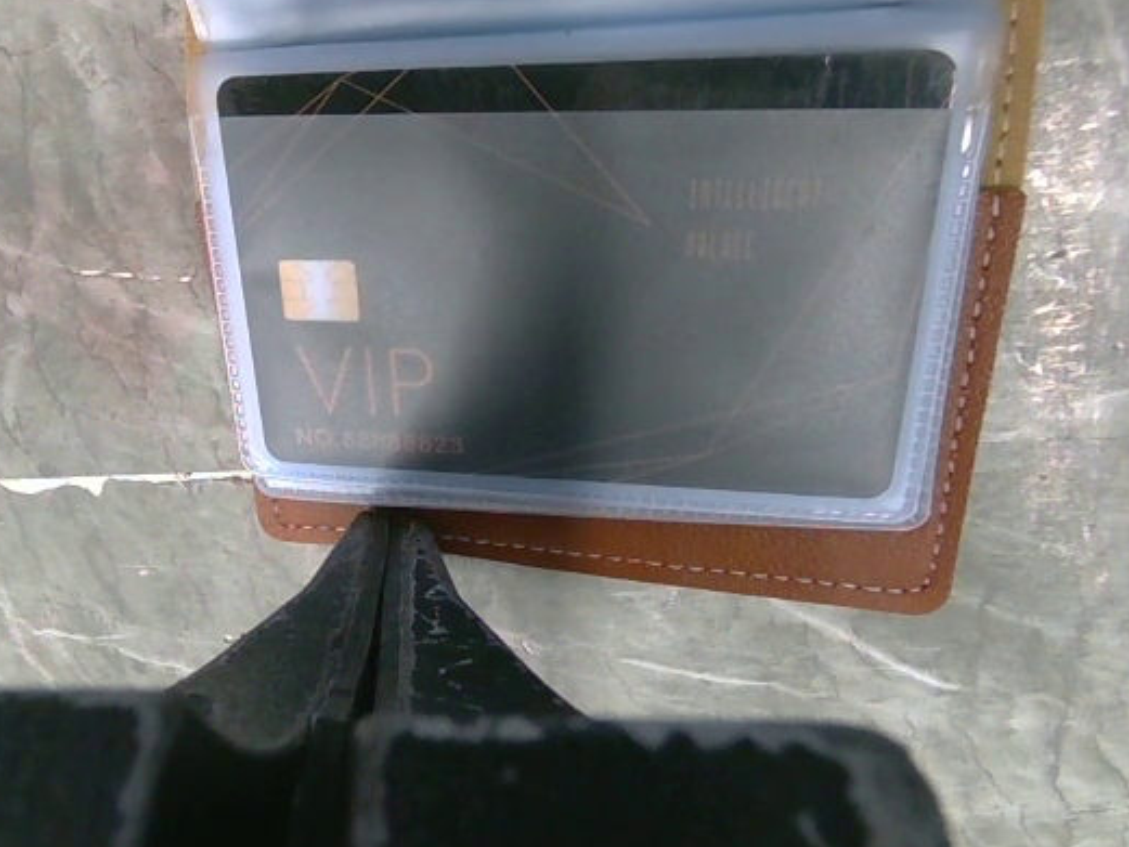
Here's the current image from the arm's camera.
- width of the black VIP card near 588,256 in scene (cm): 5
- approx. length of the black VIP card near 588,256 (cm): 8
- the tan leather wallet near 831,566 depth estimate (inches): 5
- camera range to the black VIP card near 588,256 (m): 0.11
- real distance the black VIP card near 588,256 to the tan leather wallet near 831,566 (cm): 6
